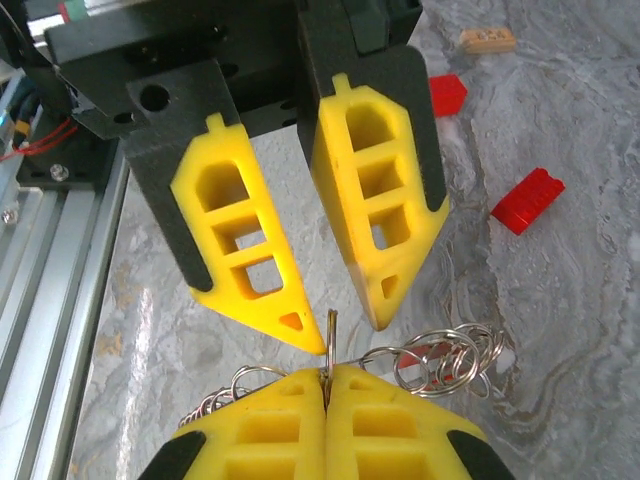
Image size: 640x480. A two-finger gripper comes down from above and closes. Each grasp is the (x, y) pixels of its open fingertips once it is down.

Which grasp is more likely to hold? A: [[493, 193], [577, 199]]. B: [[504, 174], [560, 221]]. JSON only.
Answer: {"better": "B", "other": "slips"}

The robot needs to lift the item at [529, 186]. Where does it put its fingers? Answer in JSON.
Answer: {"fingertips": [[500, 186], [549, 223]]}

